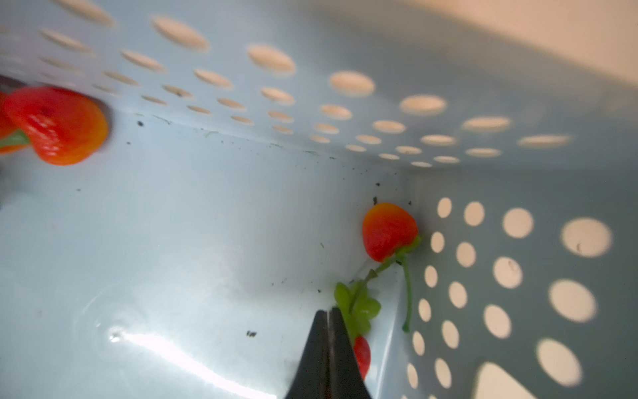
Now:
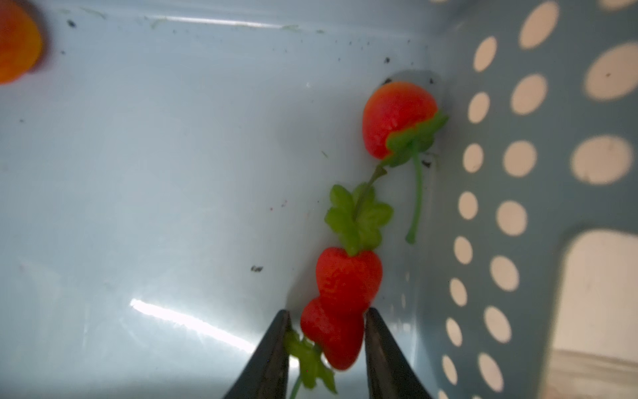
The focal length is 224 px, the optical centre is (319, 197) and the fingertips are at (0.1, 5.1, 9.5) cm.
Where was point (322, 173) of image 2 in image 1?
[320, 260]
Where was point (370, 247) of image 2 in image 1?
[361, 334]
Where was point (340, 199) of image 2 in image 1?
[342, 295]
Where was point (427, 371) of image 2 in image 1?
out of view
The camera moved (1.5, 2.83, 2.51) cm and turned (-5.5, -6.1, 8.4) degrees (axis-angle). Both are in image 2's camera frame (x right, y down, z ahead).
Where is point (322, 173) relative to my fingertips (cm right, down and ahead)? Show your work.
In image 1: (320, 260)
Lens distortion: small, but non-square pixels can throw off triangulation
Depth by eye ~ 9.2 cm
Right of the camera = (x - centre x) * depth / focal length = (322 - 319) * 9.2 / 224 = 0.1 cm
Down from the camera = (y - centre y) * depth / focal length = (173 - 197) * 9.2 / 224 = -1.0 cm
From the fingertips = (right, down, depth) - fingertips = (0.1, -1.0, 9.2) - (0.1, 5.1, 9.5) = (0.0, -6.1, -0.3) cm
Is that point where the fingertips would close? no
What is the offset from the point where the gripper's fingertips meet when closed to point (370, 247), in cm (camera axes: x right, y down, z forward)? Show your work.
In image 1: (361, 334)
Lens distortion: small, but non-square pixels can throw off triangulation
Depth by eye ~ 9.1 cm
Right of the camera = (x - centre x) * depth / focal length = (370 - 319) * 9.1 / 224 = 2.1 cm
Down from the camera = (y - centre y) * depth / focal length = (247 - 197) * 9.1 / 224 = 2.0 cm
From the fingertips = (right, down, depth) - fingertips = (2.1, 2.0, 9.1) - (0.1, 5.1, 9.5) = (2.0, -3.1, -0.4) cm
Is that point where the fingertips would close? no
